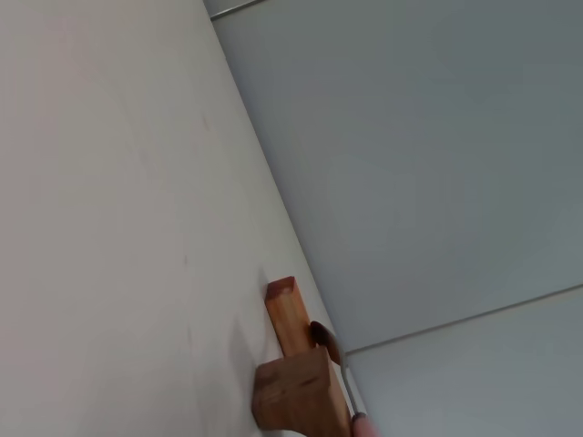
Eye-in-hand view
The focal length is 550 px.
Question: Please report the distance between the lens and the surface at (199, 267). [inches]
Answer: Its depth is about 7.6 inches.

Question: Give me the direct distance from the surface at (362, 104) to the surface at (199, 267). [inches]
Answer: Approximately 14.8 inches.

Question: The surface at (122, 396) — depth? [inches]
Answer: Depth: 4.4 inches.

